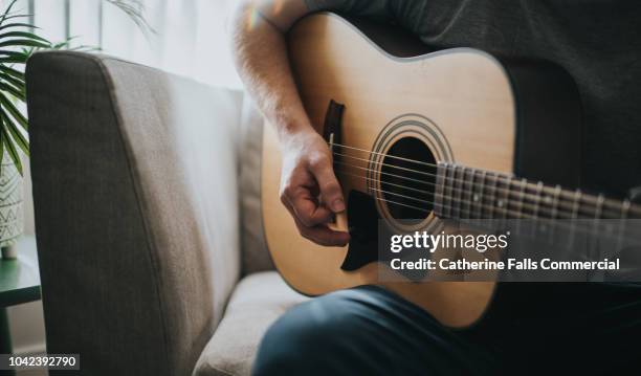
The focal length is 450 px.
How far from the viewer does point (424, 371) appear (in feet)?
1.82

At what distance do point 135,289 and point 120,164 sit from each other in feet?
0.63

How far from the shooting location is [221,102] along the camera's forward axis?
123 cm

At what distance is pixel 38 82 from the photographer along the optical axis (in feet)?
2.26

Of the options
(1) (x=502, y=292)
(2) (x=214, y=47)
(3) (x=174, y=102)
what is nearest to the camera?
(1) (x=502, y=292)

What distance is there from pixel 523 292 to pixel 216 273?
1.90 feet

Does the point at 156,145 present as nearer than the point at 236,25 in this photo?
Yes

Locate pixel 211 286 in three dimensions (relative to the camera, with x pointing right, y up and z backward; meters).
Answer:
(-0.21, -0.19, -0.87)

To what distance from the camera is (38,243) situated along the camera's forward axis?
720 millimetres

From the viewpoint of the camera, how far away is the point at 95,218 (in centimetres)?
70

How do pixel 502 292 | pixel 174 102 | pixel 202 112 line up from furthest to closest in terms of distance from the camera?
pixel 202 112, pixel 174 102, pixel 502 292

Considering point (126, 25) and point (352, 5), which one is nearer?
point (352, 5)

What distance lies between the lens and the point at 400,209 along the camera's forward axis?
0.76 meters

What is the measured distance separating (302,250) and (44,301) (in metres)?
0.47

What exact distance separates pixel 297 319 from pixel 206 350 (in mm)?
255

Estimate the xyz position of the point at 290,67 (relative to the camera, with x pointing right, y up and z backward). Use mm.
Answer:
(-67, 270, -1020)

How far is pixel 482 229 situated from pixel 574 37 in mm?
346

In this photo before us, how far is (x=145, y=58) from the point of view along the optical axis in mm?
1473

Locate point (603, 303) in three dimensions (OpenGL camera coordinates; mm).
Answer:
(394, -160, -631)

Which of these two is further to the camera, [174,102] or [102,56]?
[174,102]

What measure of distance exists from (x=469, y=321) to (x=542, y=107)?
30cm

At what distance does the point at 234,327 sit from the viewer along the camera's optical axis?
0.86 meters

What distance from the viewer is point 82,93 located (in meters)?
0.69
